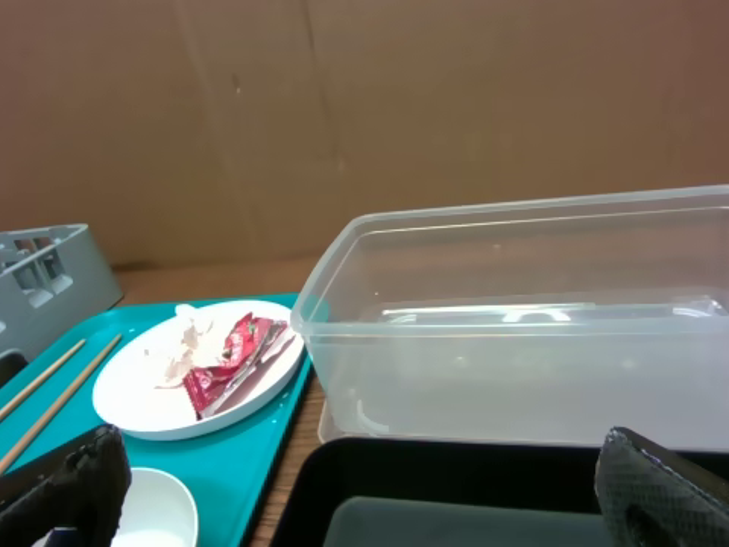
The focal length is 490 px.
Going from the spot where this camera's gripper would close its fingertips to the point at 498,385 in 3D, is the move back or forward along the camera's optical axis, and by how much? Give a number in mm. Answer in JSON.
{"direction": "forward", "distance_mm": 198}

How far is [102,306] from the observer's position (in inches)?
24.92

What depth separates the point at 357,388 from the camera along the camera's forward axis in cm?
31.8

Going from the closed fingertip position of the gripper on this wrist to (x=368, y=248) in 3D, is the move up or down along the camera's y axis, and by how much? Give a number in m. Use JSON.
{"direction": "up", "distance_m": 0.057}

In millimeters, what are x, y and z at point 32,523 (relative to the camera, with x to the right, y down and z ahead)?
(-47, 35, 69)

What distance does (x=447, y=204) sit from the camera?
0.60m

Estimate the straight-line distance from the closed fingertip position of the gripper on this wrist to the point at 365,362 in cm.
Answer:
21.0

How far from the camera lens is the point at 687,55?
485mm

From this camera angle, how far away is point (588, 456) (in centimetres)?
25.0

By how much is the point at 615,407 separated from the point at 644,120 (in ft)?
1.21

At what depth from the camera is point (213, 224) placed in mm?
670

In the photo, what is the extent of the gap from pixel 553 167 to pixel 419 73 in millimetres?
184

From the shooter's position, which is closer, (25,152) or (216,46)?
(216,46)

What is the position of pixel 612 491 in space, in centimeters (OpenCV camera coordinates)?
(4.5, 4.0, 9.0)

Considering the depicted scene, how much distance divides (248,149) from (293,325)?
0.37 metres

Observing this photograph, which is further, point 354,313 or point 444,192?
point 444,192

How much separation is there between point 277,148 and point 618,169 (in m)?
0.40

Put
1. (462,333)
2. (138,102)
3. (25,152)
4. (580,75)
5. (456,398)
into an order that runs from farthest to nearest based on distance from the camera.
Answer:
(25,152), (138,102), (580,75), (456,398), (462,333)

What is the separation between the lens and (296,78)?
1.831 ft

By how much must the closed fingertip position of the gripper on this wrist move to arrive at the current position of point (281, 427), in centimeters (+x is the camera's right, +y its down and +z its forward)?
(-5.9, 7.7, 26.0)

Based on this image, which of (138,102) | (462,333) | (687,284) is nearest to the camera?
(462,333)

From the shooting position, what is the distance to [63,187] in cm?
68.3

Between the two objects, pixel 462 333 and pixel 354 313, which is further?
pixel 354 313

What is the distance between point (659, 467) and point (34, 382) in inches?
21.59

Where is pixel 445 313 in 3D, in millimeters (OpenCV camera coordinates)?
(76, 38, 462)

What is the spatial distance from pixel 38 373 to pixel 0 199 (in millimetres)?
365

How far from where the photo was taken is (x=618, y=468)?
8.8 cm
